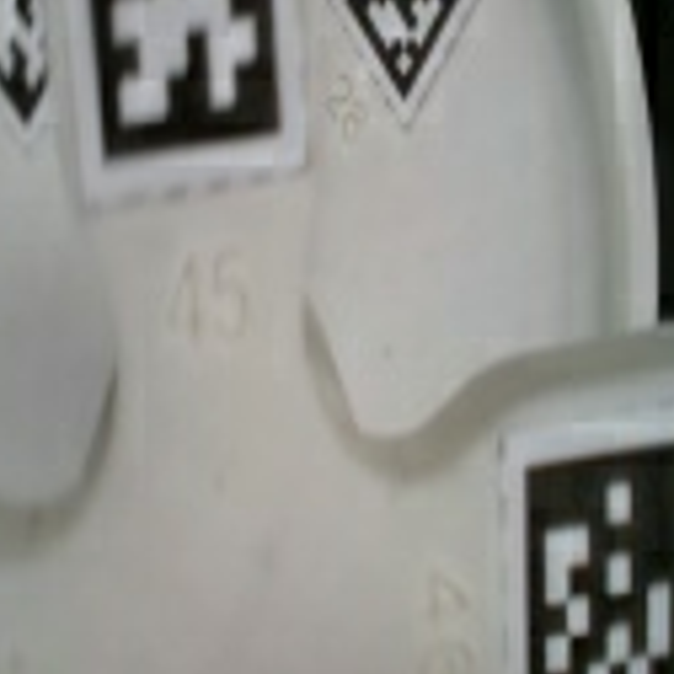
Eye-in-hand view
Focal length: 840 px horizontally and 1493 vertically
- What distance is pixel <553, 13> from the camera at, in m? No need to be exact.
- The depth is 0.20 metres.
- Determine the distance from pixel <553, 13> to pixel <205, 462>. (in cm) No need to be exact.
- That's roughly 14 centimetres.
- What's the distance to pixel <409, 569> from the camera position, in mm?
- Somewhere near 100 millimetres.
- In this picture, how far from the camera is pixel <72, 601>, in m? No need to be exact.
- Pixel <72, 601> sits about 0.10 metres away.
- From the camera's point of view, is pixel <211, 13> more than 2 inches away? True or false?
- True
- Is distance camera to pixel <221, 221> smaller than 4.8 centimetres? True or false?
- False
